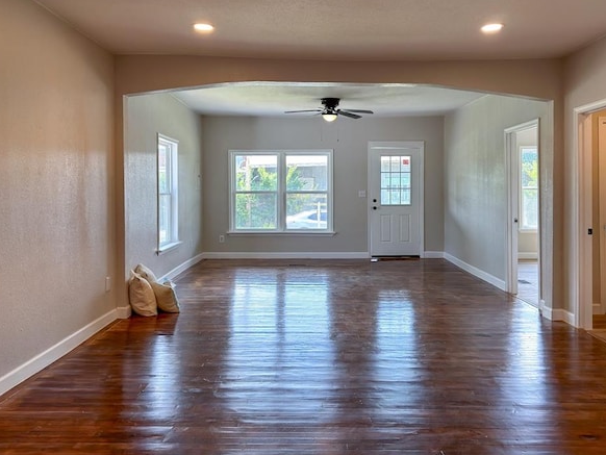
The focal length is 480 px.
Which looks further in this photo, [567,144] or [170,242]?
[170,242]

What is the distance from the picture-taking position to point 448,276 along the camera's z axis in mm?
6912

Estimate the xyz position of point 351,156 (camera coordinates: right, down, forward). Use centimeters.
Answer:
(89, -129, 871)

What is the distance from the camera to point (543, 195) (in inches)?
186

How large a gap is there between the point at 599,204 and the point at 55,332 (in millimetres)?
4923

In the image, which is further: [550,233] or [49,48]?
[550,233]

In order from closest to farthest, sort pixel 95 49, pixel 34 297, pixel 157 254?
1. pixel 34 297
2. pixel 95 49
3. pixel 157 254

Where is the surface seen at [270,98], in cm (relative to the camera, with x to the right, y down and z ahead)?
(-47, -184, 682)

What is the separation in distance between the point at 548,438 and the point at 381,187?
6713 mm

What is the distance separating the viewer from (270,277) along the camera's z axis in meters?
6.88

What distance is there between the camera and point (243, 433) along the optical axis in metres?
2.41

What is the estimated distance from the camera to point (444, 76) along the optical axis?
4550 millimetres

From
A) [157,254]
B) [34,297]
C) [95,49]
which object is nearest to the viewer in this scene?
[34,297]

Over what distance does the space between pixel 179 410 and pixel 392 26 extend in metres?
3.02

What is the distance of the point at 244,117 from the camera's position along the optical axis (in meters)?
8.64

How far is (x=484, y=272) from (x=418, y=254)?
2270 mm

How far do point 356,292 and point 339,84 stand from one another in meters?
2.50

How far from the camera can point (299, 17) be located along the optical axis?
3428mm

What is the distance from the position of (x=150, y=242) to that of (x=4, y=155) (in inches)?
111

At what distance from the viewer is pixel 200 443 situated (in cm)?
232

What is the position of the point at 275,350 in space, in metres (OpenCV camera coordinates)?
(-0.21, 0.95, 3.71)

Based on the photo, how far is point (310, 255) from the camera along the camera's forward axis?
8.84 metres

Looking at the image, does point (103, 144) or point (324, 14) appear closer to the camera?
point (324, 14)
